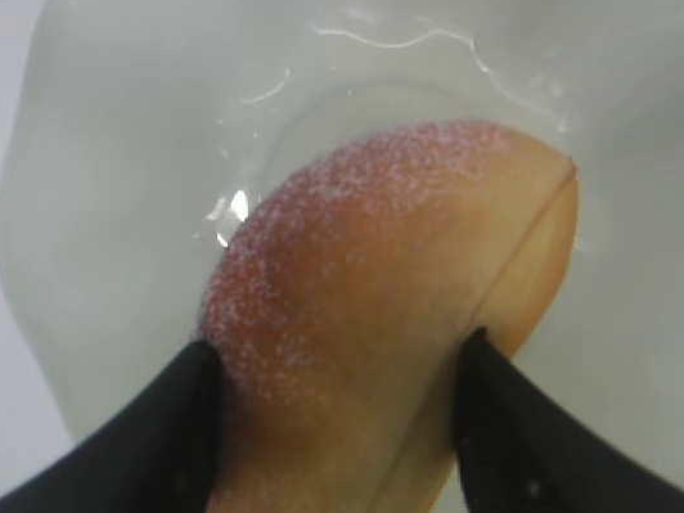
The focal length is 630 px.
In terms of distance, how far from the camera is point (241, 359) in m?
0.105

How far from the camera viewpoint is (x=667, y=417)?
21.8 centimetres

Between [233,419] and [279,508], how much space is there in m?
0.016

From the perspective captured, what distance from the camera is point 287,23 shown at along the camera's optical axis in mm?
206

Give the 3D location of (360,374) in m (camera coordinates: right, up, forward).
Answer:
(0.003, -0.019, 0.102)

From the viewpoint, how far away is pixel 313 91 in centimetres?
21.9

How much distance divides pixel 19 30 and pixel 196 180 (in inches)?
3.48

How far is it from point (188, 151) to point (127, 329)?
0.201 ft

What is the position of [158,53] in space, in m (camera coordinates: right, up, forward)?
(-0.056, 0.062, 0.188)

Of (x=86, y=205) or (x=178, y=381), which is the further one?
(x=86, y=205)

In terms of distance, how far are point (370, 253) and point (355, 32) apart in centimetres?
13.5

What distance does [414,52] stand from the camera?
8.49 inches

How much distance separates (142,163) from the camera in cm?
19.6

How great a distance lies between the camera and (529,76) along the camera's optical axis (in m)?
0.213

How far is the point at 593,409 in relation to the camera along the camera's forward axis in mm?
219

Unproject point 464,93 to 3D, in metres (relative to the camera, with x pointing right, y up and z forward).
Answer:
(0.042, 0.057, 0.218)

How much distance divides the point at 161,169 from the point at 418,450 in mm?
132

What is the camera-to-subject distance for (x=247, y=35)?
0.202m

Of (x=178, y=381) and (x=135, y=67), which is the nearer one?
(x=178, y=381)

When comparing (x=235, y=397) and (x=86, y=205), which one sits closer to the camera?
(x=235, y=397)

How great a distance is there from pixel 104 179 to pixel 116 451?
0.404 ft
